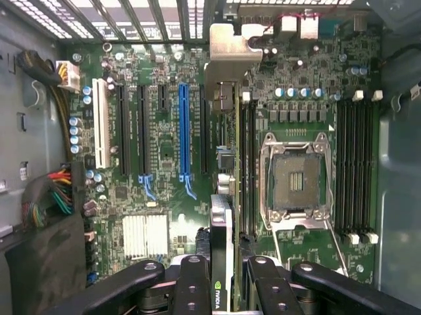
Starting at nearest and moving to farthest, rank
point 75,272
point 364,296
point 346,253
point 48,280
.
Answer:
point 364,296 → point 48,280 → point 75,272 → point 346,253

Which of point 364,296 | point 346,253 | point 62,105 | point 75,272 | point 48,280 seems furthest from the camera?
point 346,253

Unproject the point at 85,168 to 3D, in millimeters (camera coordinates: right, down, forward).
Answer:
(-125, 9, 259)

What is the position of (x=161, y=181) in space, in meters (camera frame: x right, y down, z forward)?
(-0.050, 0.022, 0.267)

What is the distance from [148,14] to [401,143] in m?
0.259

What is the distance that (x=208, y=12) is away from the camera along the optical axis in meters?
0.200

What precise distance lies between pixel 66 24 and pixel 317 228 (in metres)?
0.305

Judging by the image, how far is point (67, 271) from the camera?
213 mm

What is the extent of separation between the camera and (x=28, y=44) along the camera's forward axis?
20.9 cm

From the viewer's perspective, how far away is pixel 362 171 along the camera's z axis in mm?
274

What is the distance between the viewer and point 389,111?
26.3 centimetres

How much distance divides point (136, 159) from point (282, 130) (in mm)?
153

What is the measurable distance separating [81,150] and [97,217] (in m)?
0.070

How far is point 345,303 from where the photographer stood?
8.4cm

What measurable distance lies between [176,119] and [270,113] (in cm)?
9.6

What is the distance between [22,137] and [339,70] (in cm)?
30.1

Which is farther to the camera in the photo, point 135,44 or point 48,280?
point 135,44

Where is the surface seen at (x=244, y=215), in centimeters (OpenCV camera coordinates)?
(3.6, 5.8, 27.1)

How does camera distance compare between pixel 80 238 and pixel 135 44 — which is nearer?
pixel 80 238

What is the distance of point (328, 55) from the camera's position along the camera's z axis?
10.50 inches

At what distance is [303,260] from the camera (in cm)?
28.1

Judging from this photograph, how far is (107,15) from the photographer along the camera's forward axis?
203mm

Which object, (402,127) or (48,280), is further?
(402,127)
